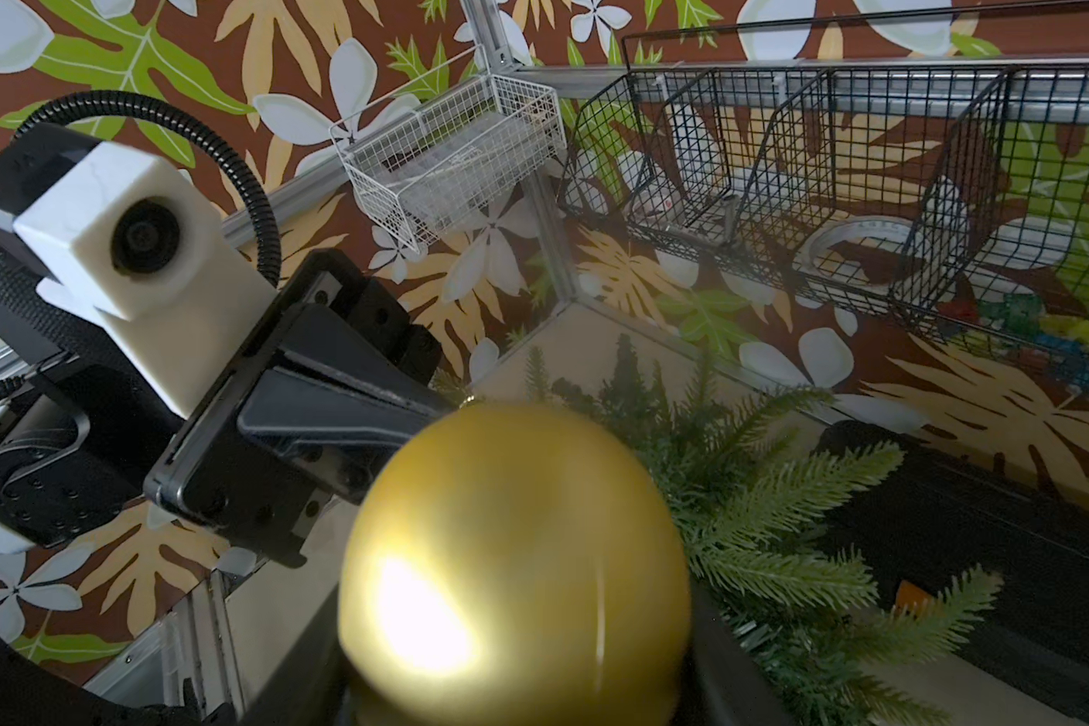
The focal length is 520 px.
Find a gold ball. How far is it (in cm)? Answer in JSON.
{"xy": [513, 577], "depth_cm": 6.8}
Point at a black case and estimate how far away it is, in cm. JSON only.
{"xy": [1080, 635], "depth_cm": 37.1}
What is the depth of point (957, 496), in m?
0.46
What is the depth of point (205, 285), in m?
0.16
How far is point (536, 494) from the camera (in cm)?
7.2
